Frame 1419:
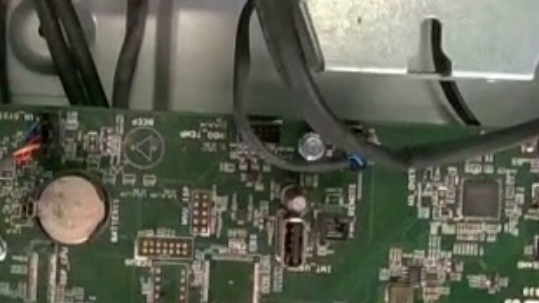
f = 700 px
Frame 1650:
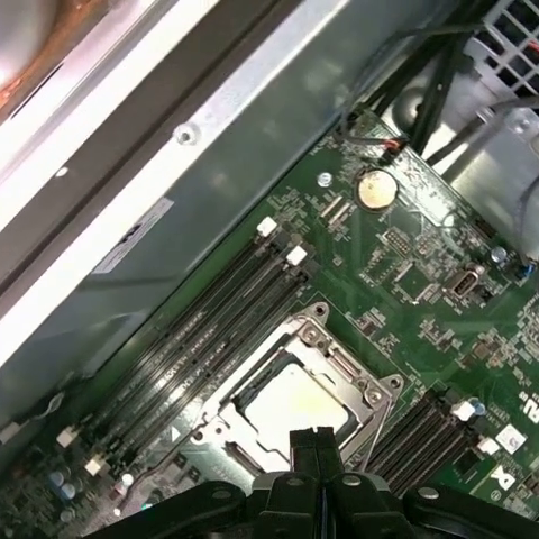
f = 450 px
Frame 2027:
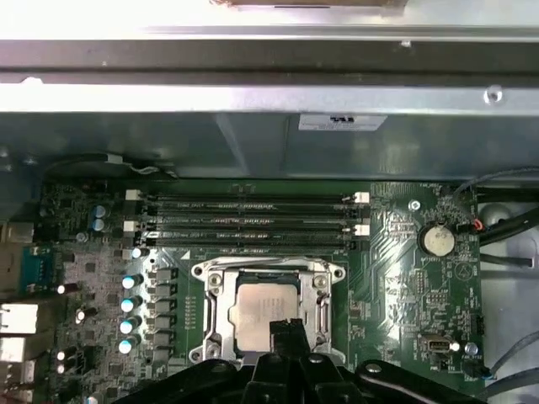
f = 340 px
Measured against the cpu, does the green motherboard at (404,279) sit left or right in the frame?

Right.

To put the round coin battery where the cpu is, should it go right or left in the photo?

Left.

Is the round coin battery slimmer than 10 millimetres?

No.

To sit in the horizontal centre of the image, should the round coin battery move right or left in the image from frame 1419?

Right.

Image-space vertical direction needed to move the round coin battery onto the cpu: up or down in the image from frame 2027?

Down.

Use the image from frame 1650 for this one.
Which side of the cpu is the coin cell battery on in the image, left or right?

Right.

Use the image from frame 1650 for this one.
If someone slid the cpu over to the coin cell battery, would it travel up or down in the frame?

Up.

